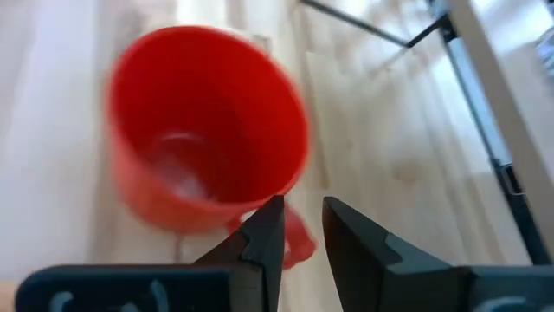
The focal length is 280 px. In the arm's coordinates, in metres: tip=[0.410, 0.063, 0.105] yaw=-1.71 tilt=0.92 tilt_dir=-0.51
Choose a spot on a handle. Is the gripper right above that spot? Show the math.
Handle: at (297, 245)
Spot straight below the gripper: (232, 249)
Gap right in the picture: about 0.008 m
Gap up in the picture: about -0.011 m
Picture right, in the arm's axes = (cos(yaw), sin(yaw)) = (cos(-1.71), sin(-1.71)) = (-0.139, -0.990)
Picture up, in the arm's axes = (-sin(yaw), cos(yaw)) = (0.990, -0.139)
Move = gap right * picture right + gap up * picture up = 0.008 * (-0.139, -0.990) + (-0.011) * (0.990, -0.139) = (-0.012, -0.006) m
New position = tip + move = (0.410, 0.063) + (-0.012, -0.006) = (0.398, 0.057) m
Length of the move = sqrt((-0.012)^2 + (-0.006)^2) = 0.013 m
Lined up (within 0.02 m)? 0.013 < 0.02, so yes
